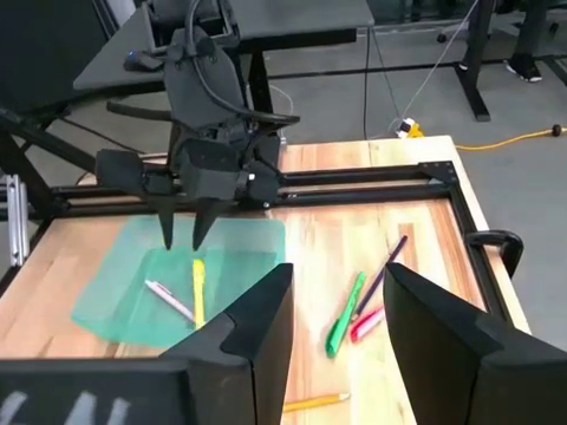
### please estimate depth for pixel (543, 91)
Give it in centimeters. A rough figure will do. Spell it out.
Two hundred fifty-three centimetres

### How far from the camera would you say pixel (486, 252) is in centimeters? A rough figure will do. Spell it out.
Fifty-five centimetres

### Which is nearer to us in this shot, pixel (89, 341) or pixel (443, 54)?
Pixel (89, 341)

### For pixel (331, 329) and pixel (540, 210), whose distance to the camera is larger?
Pixel (540, 210)

